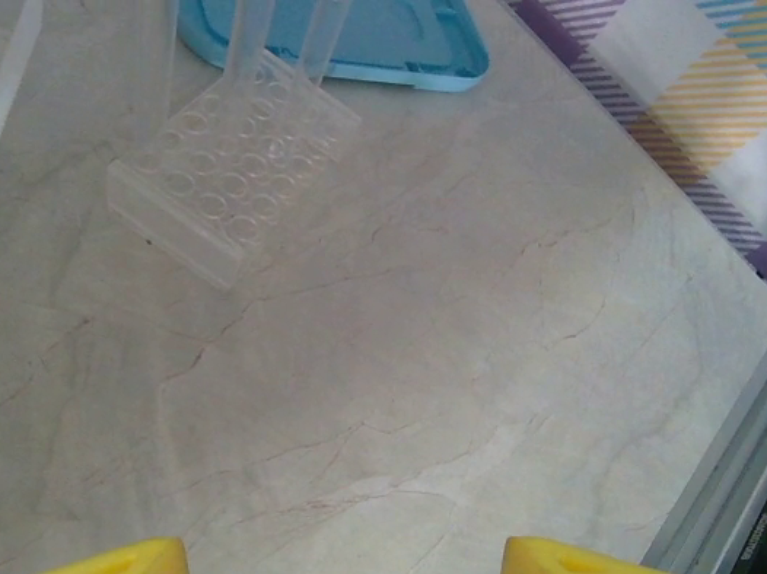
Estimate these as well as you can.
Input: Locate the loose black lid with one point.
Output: No loose black lid in this image
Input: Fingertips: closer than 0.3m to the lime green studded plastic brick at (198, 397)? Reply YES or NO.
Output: Not in view
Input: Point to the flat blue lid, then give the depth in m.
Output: (363, 41), 0.421m
